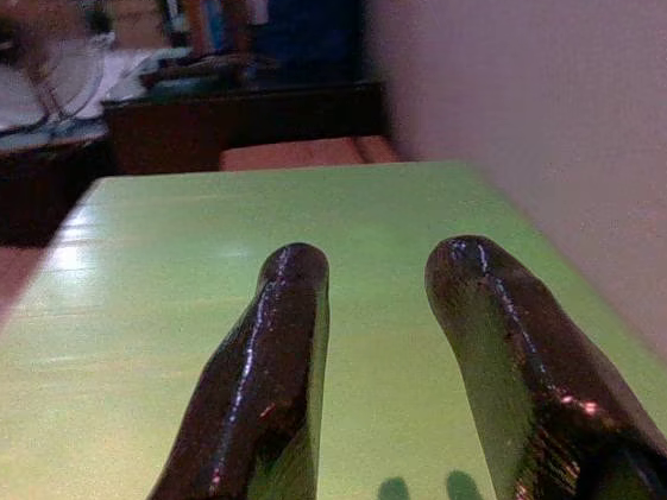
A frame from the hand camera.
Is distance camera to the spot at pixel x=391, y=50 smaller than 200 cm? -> Yes
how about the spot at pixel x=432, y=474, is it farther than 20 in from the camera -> No
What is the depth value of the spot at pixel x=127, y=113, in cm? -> 88.9
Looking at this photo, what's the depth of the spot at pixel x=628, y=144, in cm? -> 32.8
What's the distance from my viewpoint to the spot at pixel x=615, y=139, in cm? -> 34.1
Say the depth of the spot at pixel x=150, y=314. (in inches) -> 14.7
